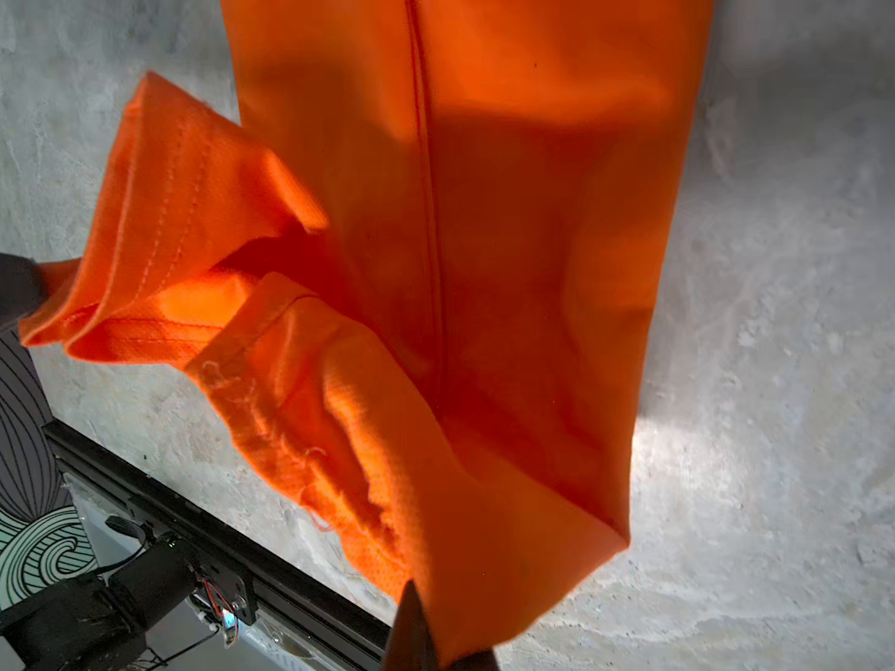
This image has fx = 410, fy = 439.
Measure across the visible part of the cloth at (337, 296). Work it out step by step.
Real span ≈ 18.2 cm
Edges: (84, 257), (645, 344)
Apparent span = √((645 − 84)² + (344 − 257)²) = 568 px
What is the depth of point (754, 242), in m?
0.14
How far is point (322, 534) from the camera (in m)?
0.32
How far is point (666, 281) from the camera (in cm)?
15.1
